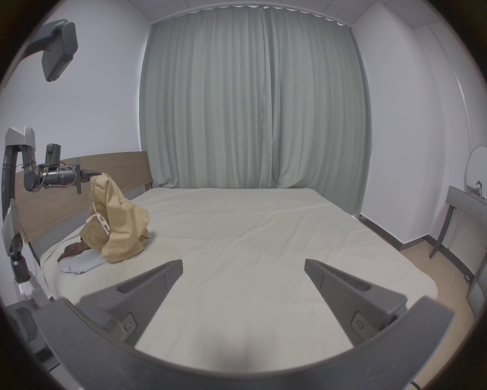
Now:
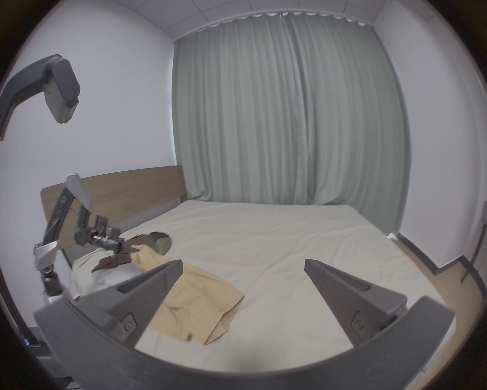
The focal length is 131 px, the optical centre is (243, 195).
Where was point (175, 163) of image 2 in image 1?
[140, 149]
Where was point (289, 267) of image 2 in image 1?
[255, 237]
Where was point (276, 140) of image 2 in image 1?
[242, 126]
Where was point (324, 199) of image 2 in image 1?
[287, 183]
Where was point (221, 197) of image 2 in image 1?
[187, 184]
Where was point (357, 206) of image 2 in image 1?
[319, 189]
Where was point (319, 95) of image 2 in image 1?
[286, 86]
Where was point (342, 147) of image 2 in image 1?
[305, 135]
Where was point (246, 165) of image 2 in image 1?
[212, 151]
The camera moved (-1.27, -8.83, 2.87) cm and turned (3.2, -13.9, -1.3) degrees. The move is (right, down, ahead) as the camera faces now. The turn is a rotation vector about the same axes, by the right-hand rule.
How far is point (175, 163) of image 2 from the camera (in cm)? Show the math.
Same point in image 1: (140, 149)
Lens distortion: too large to triangulate
Depth by eye ≈ 159.5 cm
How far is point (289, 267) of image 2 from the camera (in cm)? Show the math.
Same point in image 1: (255, 237)
Lens distortion: too large to triangulate
Depth by eye ≈ 51.8 cm
